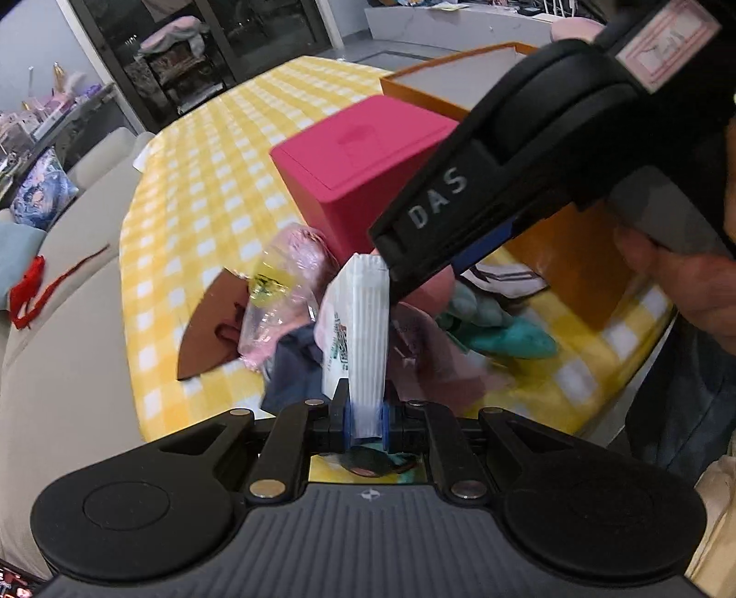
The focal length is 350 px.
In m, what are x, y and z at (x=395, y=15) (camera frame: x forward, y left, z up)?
(1.723, -0.181, 2.000)

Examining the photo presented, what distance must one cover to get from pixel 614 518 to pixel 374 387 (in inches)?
3.54

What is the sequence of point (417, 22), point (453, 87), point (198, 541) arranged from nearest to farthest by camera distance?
point (198, 541) < point (453, 87) < point (417, 22)

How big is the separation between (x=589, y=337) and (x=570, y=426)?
68 mm

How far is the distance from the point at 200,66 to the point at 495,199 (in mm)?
2640

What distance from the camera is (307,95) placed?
60.6 cm

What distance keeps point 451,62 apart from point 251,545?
0.42 meters

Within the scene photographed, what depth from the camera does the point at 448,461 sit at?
6.7cm

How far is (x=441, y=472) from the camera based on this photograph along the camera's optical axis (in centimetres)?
6.4

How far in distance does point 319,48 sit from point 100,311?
9.292 ft

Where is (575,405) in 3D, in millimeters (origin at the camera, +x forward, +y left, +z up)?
(197, -140, -67)

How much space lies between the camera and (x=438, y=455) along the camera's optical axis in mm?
70

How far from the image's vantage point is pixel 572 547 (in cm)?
3.7

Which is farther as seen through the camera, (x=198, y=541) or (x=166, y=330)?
(x=166, y=330)

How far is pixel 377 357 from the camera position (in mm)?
120

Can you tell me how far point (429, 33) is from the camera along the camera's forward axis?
1.63 meters

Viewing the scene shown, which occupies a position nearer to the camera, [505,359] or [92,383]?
[505,359]

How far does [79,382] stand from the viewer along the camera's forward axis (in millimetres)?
351

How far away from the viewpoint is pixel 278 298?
270mm

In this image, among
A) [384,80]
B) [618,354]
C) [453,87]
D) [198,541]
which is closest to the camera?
[198,541]

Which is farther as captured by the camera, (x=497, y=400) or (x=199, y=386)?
(x=199, y=386)

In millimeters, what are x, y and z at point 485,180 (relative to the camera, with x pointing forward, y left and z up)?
(64, -24, 26)

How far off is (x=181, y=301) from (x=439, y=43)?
2173 millimetres
